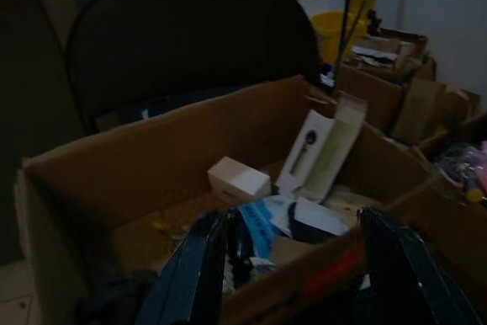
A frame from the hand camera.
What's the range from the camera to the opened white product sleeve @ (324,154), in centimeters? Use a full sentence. The opened white product sleeve @ (324,154) is at a depth of 52.1 centimeters.
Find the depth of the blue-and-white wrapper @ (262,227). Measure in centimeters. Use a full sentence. The blue-and-white wrapper @ (262,227) sits 50.2 centimeters from the camera.
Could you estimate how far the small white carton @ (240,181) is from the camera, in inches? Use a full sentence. Measured from the camera, the small white carton @ (240,181) is 21.7 inches away.
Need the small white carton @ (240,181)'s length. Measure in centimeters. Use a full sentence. Taking its longest dimension, the small white carton @ (240,181) measures about 10.8 centimeters.
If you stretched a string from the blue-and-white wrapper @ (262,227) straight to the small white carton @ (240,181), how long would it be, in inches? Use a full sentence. Going straight from the blue-and-white wrapper @ (262,227) to the small white carton @ (240,181) covers 3.6 inches.
